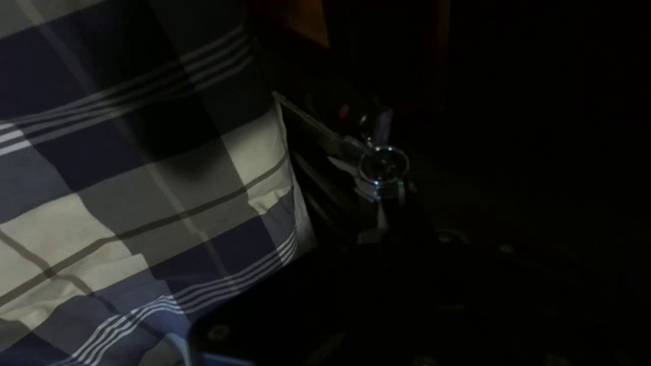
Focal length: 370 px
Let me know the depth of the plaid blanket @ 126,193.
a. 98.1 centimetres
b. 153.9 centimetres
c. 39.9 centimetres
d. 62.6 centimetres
c. 39.9 centimetres
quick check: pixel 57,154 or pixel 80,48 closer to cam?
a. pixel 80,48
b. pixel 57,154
a. pixel 80,48
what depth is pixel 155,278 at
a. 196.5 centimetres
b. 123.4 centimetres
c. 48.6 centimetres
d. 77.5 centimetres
c. 48.6 centimetres
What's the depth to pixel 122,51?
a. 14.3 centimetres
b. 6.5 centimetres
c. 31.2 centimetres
c. 31.2 centimetres
